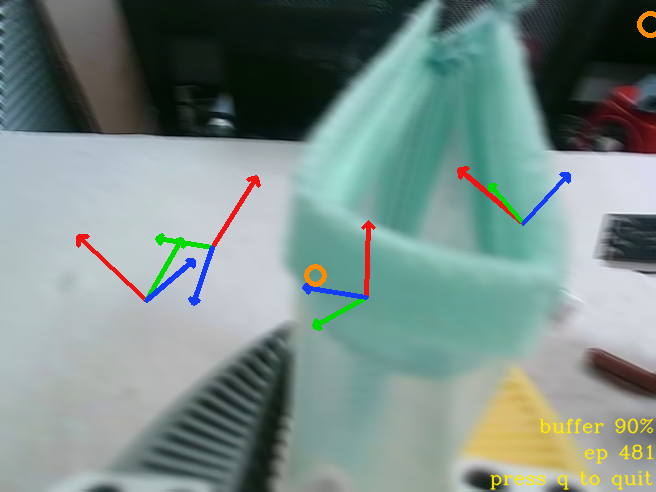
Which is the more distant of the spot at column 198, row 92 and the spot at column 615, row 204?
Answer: The more distant is the spot at column 198, row 92.
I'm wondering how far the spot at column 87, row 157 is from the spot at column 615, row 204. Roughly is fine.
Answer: The distance is about 505 mm.
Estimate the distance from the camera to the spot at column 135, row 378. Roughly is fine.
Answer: The camera is 273 mm from the spot at column 135, row 378.
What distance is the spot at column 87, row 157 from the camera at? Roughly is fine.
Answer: It's roughly 438 mm from the lens.
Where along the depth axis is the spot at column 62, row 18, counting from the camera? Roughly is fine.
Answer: The depth is 850 mm.
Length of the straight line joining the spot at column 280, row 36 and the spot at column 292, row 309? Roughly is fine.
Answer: I'd say 368 mm.
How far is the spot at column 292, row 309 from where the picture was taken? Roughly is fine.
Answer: Approximately 321 mm.
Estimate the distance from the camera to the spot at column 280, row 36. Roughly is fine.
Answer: Depth: 546 mm.
